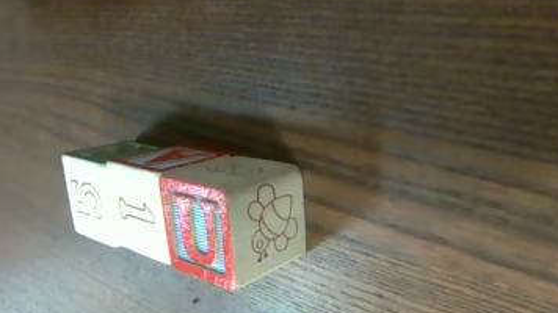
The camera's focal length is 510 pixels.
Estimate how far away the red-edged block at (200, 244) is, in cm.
14.9
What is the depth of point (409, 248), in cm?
14.3
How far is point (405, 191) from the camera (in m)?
0.139
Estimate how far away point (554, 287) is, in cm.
12.1
